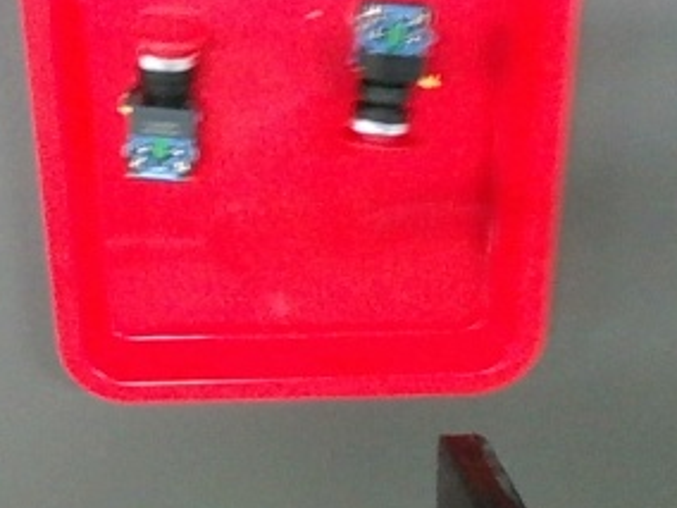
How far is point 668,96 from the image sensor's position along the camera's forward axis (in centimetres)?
49.8

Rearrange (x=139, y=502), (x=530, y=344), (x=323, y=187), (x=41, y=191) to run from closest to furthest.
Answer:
(x=41, y=191), (x=323, y=187), (x=530, y=344), (x=139, y=502)

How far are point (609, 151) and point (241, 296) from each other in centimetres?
21.3

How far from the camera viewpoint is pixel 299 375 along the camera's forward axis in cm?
52.5

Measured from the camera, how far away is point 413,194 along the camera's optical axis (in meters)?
0.504

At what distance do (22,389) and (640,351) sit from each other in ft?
1.174

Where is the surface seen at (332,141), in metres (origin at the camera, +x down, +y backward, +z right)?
(-0.059, -0.486, -0.004)

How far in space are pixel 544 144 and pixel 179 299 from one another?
0.212 metres

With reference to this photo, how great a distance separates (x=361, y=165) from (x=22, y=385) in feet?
0.766

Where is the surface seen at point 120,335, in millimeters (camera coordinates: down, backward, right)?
(46, -520, -124)

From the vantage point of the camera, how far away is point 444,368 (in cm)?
53.4

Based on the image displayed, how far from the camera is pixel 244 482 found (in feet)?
1.889

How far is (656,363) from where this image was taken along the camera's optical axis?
0.570 m

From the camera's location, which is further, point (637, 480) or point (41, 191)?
point (637, 480)

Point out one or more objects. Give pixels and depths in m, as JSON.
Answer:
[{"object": "red tray", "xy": [58, 285], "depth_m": 0.487}]

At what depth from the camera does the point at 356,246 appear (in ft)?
1.684

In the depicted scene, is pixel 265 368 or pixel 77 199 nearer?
pixel 77 199

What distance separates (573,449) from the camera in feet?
1.935
